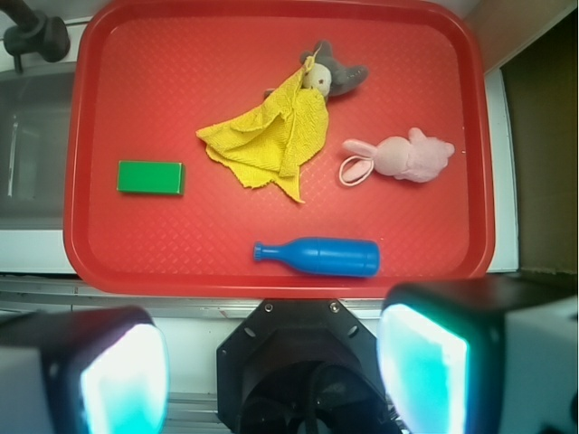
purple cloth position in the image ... not in frame
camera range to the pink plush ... 0.258m
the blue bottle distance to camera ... 0.258m
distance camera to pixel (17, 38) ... 0.261m
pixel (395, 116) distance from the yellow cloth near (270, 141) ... 0.127m
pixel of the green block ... (150, 176)
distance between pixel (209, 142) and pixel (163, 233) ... 0.096m
